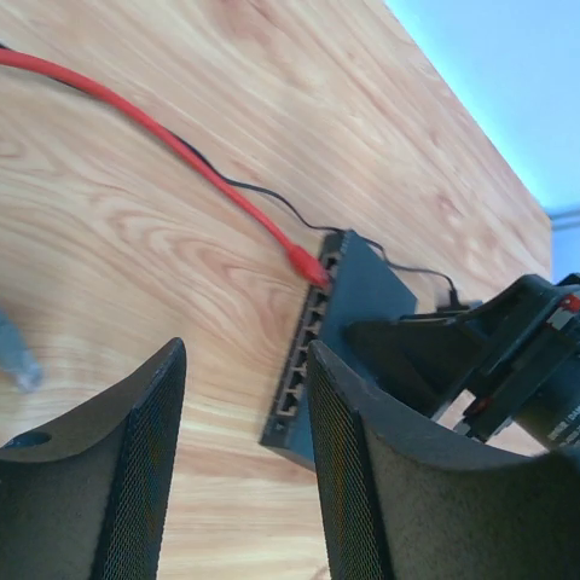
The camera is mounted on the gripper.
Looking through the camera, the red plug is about 31 centimetres away.
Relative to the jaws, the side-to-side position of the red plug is 4 centimetres right.
